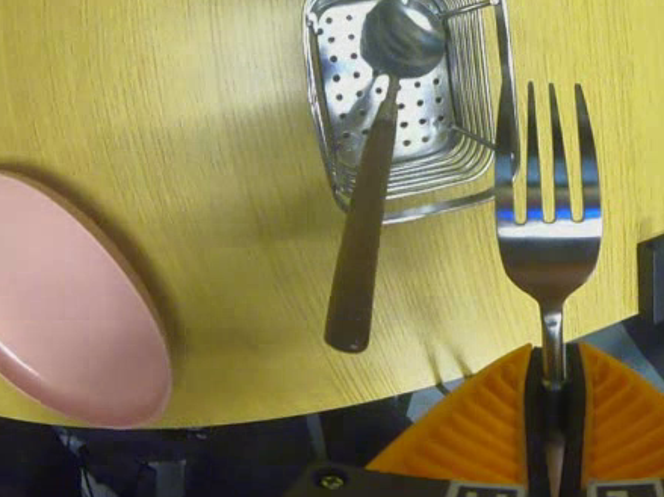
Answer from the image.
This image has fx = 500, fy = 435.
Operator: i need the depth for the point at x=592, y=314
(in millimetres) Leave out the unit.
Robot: 349
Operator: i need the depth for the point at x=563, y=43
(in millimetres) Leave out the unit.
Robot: 255
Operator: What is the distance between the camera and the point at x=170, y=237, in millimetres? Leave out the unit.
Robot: 298
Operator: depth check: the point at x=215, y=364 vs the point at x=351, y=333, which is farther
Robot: point at x=215, y=364
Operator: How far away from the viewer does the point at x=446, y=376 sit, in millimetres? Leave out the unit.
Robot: 356
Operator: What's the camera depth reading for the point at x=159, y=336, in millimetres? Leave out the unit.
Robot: 288
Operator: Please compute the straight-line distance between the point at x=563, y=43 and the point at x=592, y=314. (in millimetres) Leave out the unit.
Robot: 240
